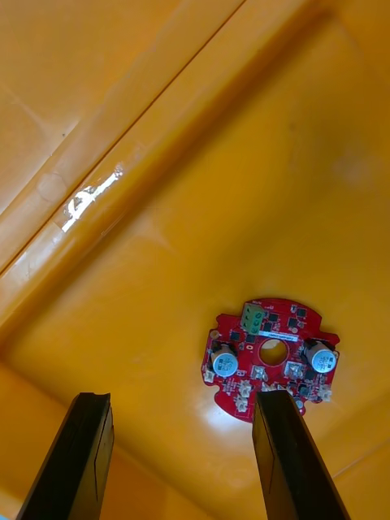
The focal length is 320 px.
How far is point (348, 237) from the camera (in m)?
0.203
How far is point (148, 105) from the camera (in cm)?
12.2
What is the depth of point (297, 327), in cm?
21.5
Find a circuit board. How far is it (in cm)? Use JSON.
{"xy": [270, 356], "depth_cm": 22.0}
